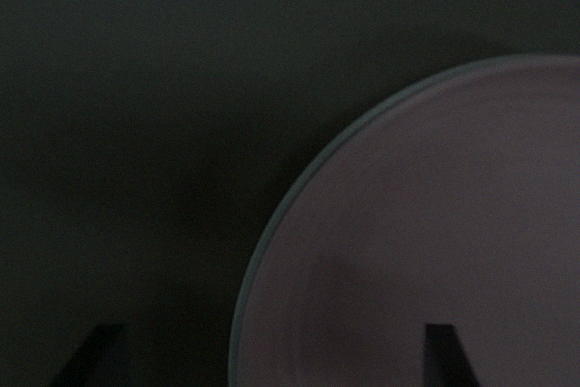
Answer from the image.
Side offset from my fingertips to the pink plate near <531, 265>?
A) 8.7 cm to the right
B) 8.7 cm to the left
A
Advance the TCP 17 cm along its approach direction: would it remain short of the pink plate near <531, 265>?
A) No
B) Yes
A
